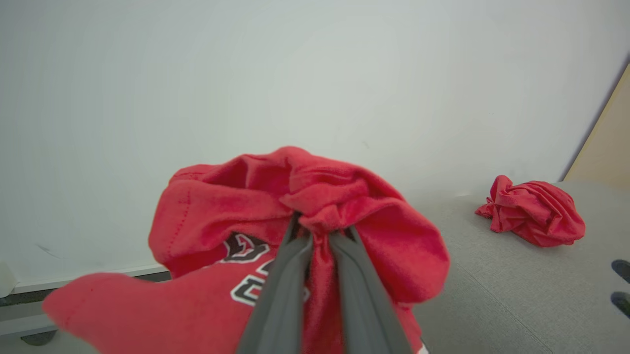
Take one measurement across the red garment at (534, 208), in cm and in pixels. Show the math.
Real size ≈ 13.1 cm
Endpoints: (524, 239), (543, 182)
Size in pixels = √((543 - 524)² + (239 - 182)²) = 60 px
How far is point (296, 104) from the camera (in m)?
0.65
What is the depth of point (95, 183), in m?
0.56
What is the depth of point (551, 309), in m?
0.39
